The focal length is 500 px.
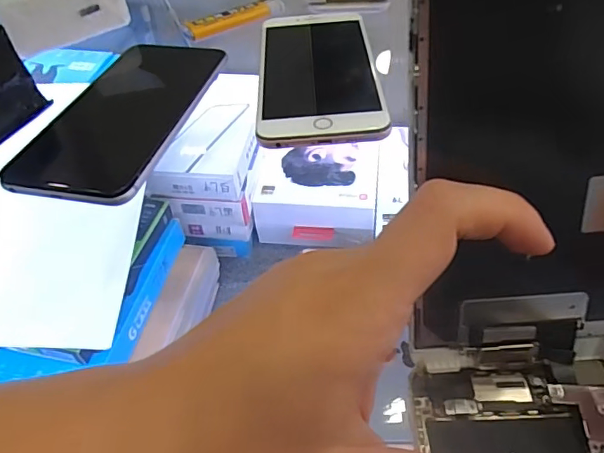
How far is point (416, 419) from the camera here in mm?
169

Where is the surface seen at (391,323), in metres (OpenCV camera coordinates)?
(0.023, 0.025, 0.130)

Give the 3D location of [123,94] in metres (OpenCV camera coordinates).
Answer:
(-0.156, -0.116, 0.438)

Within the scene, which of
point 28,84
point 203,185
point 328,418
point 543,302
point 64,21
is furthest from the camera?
point 203,185

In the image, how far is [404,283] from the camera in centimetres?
12.8

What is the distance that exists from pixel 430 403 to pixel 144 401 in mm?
96

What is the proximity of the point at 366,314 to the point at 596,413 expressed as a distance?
0.319 feet

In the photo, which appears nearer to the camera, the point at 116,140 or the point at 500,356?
the point at 500,356

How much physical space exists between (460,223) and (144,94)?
39.1 cm

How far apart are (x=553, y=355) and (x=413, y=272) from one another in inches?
3.17

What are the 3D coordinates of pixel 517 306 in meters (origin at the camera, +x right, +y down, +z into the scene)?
(0.072, 0.027, 0.166)

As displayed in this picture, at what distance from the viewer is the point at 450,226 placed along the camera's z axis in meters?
0.13

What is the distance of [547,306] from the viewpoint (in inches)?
6.51

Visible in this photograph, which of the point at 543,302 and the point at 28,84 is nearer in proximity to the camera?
the point at 543,302

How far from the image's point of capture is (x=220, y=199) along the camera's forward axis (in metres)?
0.52

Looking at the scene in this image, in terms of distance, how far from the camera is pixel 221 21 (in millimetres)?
383

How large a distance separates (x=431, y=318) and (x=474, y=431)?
0.04 meters

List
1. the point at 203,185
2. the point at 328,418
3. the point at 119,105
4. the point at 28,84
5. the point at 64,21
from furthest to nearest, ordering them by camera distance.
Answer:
1. the point at 203,185
2. the point at 119,105
3. the point at 64,21
4. the point at 28,84
5. the point at 328,418

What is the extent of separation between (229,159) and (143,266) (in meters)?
0.14

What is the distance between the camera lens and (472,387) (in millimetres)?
178

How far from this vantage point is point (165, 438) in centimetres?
12.5

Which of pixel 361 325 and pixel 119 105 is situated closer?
pixel 361 325

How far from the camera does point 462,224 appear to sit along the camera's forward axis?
0.13m
